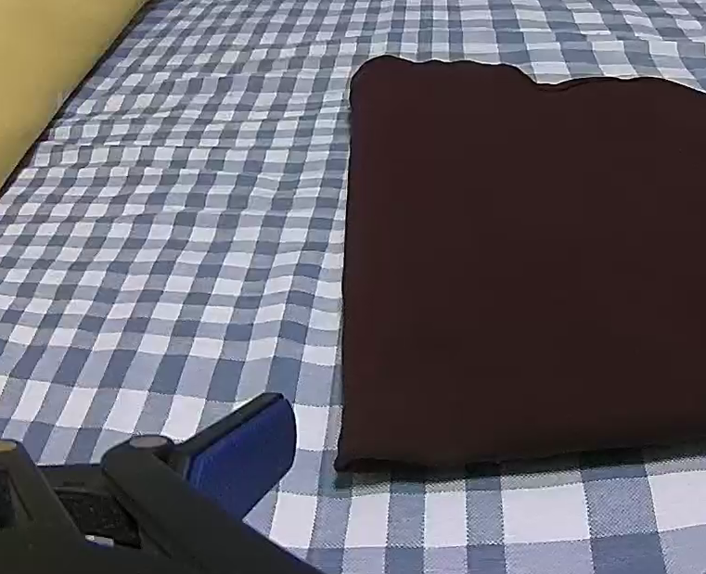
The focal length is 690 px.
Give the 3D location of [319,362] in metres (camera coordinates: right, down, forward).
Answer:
(-0.017, 0.036, 0.333)

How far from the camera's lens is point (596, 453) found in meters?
0.27

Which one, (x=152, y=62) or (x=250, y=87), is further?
(x=152, y=62)

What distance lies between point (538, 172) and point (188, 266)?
0.713 ft

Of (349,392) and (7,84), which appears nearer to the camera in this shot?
(349,392)

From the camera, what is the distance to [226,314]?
0.37 m

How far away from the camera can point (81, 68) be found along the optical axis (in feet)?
2.06

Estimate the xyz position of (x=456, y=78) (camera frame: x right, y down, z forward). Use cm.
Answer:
(7.5, -15.7, 49.5)

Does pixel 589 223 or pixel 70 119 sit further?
pixel 70 119

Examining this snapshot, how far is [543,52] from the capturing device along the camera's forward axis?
2.007 ft

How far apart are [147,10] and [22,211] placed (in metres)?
0.46

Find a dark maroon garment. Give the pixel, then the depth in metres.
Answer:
[583, 259], 0.332 metres

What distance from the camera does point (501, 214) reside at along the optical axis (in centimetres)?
36.6

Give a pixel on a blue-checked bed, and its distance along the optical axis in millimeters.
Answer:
(156,241), 426 millimeters

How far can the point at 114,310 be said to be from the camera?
0.38 metres

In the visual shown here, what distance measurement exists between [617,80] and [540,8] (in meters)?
0.27

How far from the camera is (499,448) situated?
0.857ft

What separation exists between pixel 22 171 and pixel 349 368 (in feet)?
1.24

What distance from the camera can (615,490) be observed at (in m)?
0.25
